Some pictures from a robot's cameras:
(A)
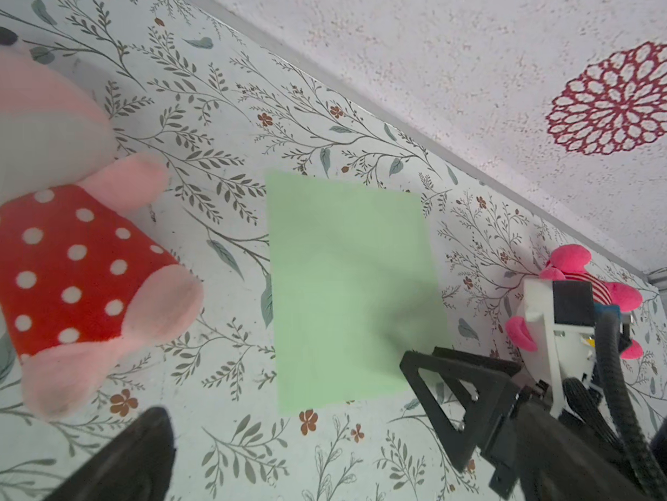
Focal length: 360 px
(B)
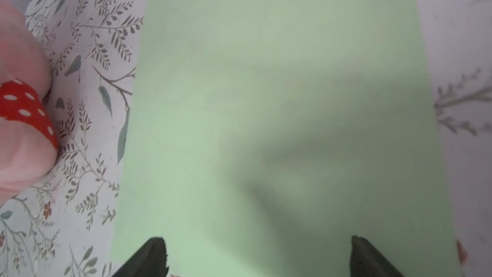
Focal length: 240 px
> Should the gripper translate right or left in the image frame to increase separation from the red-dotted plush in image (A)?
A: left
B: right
B: right
